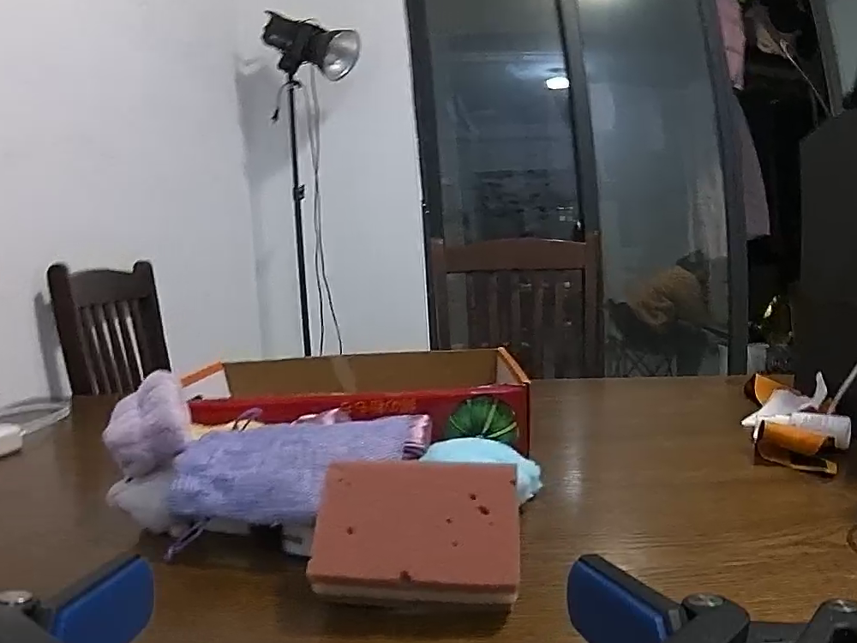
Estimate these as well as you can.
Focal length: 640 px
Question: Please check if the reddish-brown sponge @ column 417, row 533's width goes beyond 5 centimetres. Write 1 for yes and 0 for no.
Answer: 1

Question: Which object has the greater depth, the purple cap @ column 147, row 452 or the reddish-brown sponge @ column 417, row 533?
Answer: The purple cap, by depth.

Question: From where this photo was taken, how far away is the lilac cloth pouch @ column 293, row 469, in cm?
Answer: Estimated at 36.3 centimetres.

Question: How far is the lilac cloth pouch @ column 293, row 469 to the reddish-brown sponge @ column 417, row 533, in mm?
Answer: I get 96 millimetres.

